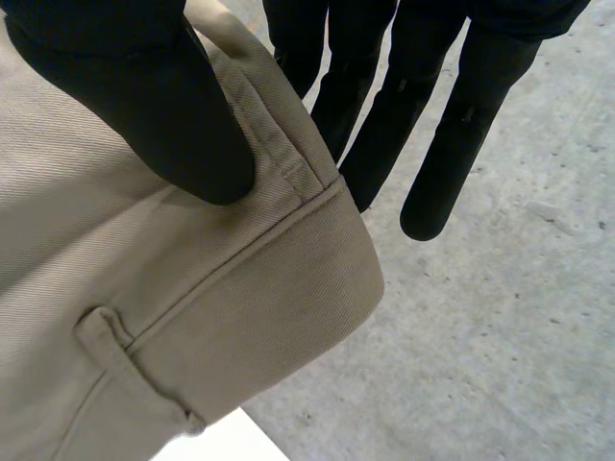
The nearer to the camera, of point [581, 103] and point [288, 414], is point [581, 103].
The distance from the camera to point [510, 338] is fifty-six centimetres.
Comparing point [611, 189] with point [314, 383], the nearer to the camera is point [611, 189].
